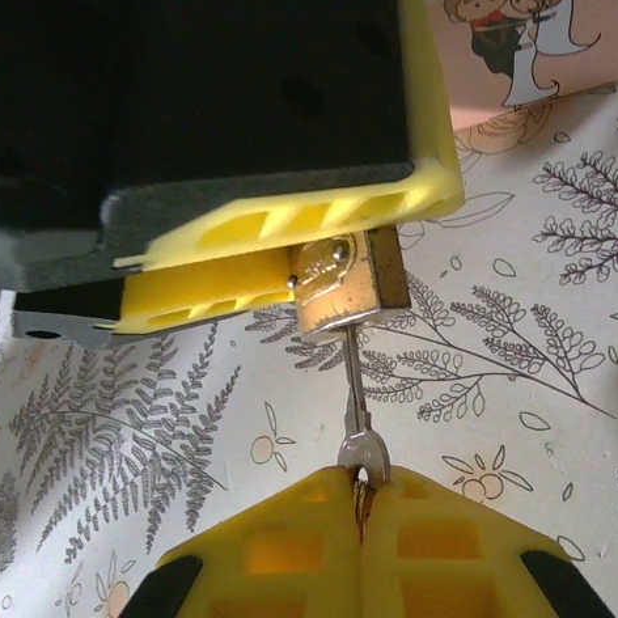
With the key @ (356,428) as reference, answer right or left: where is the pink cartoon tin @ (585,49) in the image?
right
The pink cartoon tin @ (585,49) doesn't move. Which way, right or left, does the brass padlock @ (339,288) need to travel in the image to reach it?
right
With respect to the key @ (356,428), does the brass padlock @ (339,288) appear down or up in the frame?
up
